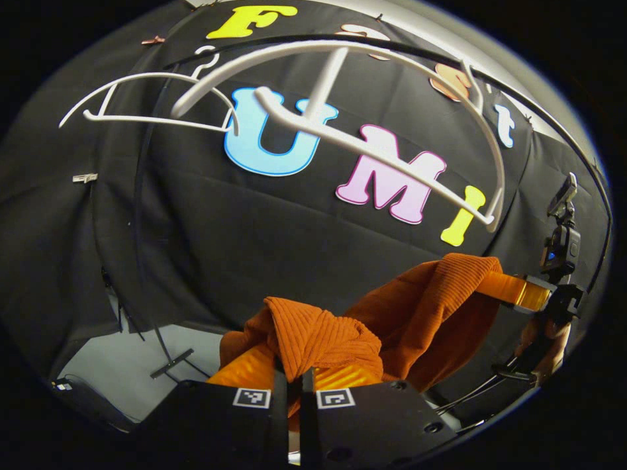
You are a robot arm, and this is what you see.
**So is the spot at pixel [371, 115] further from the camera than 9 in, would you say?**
Yes

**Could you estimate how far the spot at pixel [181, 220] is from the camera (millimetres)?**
632 mm

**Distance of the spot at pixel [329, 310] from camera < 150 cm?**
Yes

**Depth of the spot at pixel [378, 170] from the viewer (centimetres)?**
62.7 cm

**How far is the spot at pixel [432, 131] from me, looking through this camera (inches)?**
22.7 in

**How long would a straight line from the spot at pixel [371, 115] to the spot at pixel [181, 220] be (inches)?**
29.5 in

